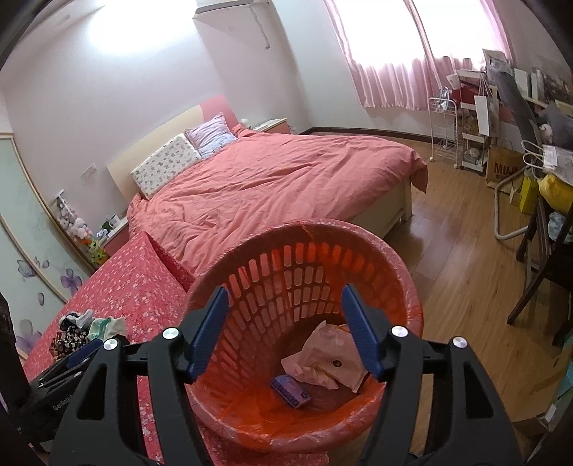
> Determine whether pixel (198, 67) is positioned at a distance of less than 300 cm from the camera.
Yes.
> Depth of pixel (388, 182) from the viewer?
Depth: 80.6 cm.
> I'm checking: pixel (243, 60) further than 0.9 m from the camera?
Yes.
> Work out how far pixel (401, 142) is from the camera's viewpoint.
About 190.6 cm.
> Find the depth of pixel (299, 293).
It's 37.2 cm away.
